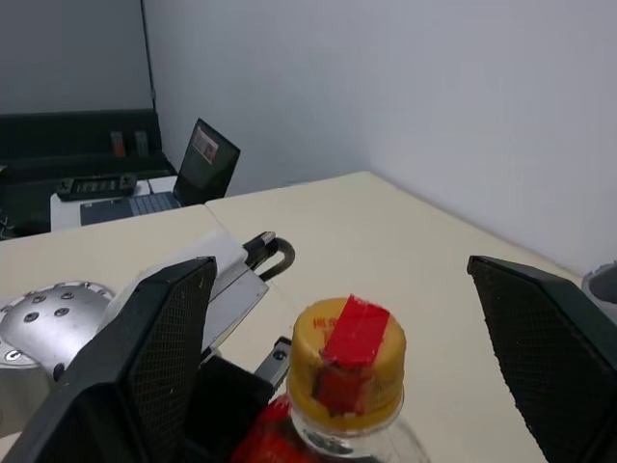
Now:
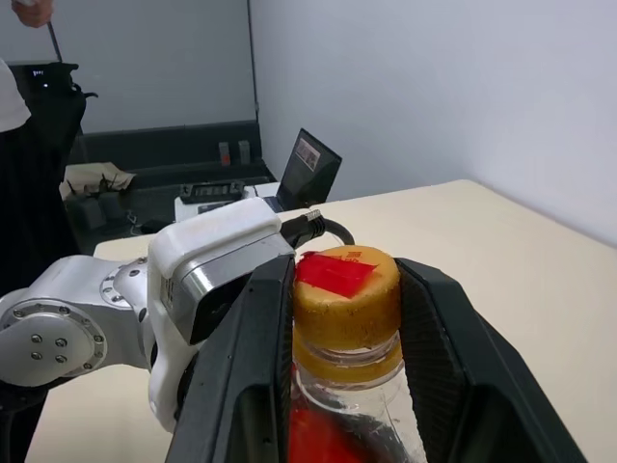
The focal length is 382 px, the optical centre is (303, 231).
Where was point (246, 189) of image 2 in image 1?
[138, 184]
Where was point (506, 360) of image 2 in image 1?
on the gripper
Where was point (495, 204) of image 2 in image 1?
[392, 196]
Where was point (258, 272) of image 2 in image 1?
on the gripper
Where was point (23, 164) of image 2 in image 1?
out of view
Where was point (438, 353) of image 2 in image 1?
on the gripper
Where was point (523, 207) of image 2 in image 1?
[417, 199]
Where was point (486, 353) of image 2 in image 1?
on the gripper
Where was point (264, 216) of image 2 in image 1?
moved
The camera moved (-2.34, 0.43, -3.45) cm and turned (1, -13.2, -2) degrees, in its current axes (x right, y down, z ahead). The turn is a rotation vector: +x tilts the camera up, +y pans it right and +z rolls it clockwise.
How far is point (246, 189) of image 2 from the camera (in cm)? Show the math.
In image 1: (138, 184)
Lens distortion: small
Without the rotation = (138, 184) rotated by (-1, 13.2, 2) degrees = (236, 190)
Parallax in x = 236 - 246 = -10 px
Pixels from centre = 236 - 303 = -67 px
Depth = (focal length × move right - pixels from centre × move ahead) / parallax = (382 × (-2.34) - (-67) × (-3.45)) / (-10) = (-893.88 - 231.15) / (-10) = -1125.03 / (-10) = 112.5 cm
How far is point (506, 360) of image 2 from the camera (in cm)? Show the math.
In image 1: it moves with the camera, so can't triangulate
Estimated depth ≈ 6.2 cm
